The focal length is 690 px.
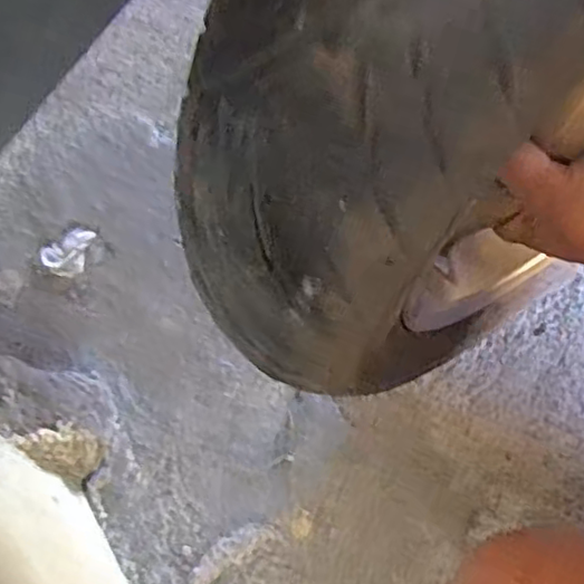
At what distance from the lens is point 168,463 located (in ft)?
2.015

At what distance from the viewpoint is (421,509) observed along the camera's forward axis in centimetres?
58.8

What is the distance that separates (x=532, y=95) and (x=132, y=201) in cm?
58.4

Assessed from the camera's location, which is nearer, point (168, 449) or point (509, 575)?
point (509, 575)

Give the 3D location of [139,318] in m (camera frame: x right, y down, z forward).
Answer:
(-0.147, 0.026, 0.670)

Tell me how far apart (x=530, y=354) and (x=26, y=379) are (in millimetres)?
436

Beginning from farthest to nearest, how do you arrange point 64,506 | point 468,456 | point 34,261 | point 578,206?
point 34,261
point 468,456
point 64,506
point 578,206

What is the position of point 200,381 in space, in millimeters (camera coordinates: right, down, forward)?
(-85, 83, 643)

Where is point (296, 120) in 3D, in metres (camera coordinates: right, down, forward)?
(0.001, -0.054, 0.217)

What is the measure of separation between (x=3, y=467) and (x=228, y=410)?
23.2 centimetres

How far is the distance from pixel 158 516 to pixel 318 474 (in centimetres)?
14.2

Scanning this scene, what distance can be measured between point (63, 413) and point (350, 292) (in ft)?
1.175

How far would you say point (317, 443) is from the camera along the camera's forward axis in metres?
0.614

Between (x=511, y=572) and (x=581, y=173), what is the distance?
8.82 inches

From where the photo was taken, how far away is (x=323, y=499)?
1.954 feet

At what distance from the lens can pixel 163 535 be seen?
590 millimetres

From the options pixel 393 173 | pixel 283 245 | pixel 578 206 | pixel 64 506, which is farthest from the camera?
pixel 64 506

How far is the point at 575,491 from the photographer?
58.8 cm

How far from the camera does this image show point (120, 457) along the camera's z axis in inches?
24.22

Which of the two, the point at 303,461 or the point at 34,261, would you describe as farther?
the point at 34,261

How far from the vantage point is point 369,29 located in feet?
0.633

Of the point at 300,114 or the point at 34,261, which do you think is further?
the point at 34,261

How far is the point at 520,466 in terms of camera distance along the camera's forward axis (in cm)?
60.0
